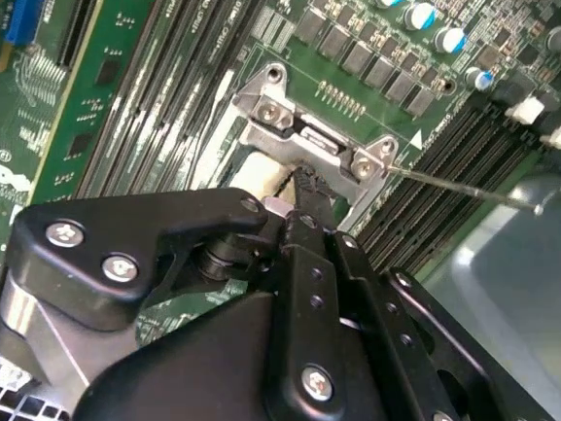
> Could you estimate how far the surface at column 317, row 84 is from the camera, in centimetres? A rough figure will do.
15
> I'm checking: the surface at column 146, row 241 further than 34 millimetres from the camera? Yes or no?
Yes
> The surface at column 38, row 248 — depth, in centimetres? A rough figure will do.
6
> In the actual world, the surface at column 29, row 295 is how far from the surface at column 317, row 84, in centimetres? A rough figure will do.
12
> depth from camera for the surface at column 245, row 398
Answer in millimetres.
60
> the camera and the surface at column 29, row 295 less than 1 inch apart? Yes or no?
No
